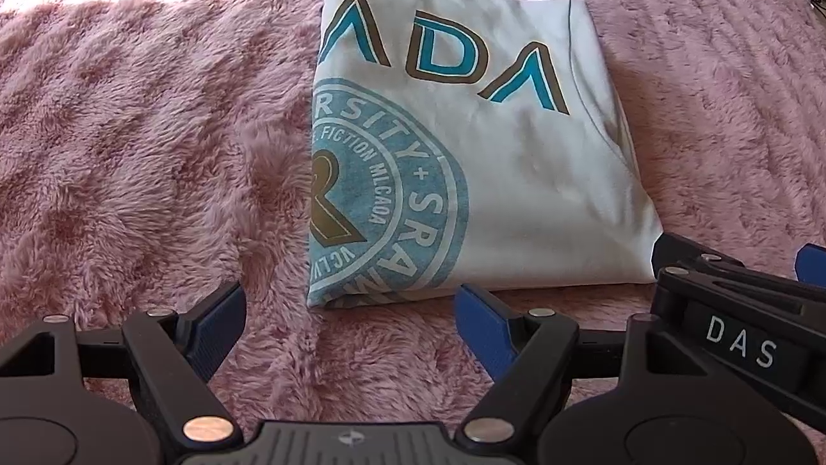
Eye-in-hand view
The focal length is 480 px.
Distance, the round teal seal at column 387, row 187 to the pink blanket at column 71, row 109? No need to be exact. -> 27 cm
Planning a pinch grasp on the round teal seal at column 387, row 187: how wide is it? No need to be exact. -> Close to 10 cm.
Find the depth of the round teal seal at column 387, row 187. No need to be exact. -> About 32 cm from the camera.
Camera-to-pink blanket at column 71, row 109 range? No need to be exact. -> Roughly 36 cm.
